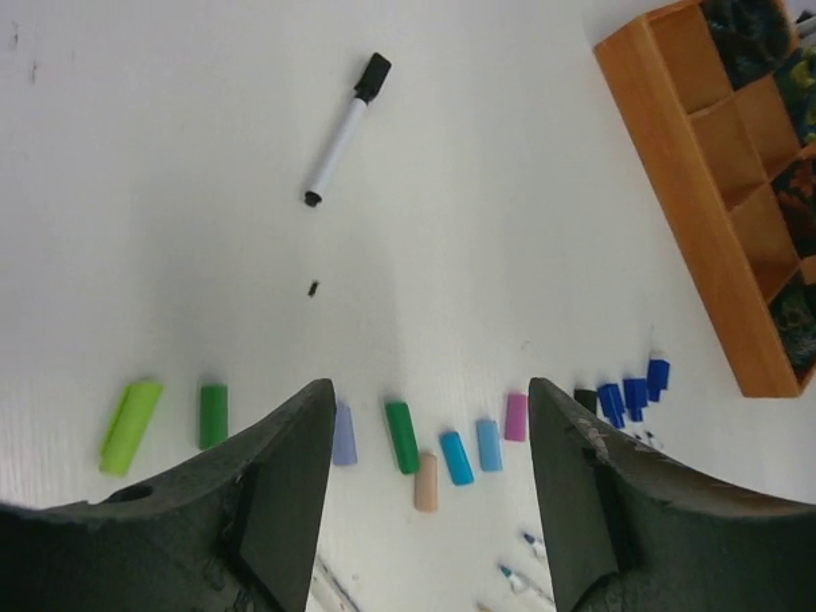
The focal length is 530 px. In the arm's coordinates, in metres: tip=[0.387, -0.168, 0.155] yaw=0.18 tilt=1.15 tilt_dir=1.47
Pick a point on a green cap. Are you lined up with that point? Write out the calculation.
Green cap: at (138, 401)
Going straight down, the gripper lands at: (288, 404)
Offset right in the image ~ -0.068 m
Offset up in the image ~ 0.000 m
Image right, in the arm's axes = (cos(yaw), sin(yaw)) = (cos(0.18), sin(0.18)) = (0.984, 0.179)
Image up, in the arm's axes = (-sin(yaw), cos(yaw)) = (-0.179, 0.984)
Move = offset right * image right + offset up * image up = -0.068 * (0.984, 0.179) + 0.000 * (-0.179, 0.984) = (-0.067, -0.012) m
Target = tip + move = (0.387, -0.168) + (-0.067, -0.012) = (0.320, -0.180) m
Length of the move = sqrt((-0.067)**2 + (-0.012)**2) = 0.068 m
Lined up (within 0.02 m)? 0.068 >= 0.02, so no
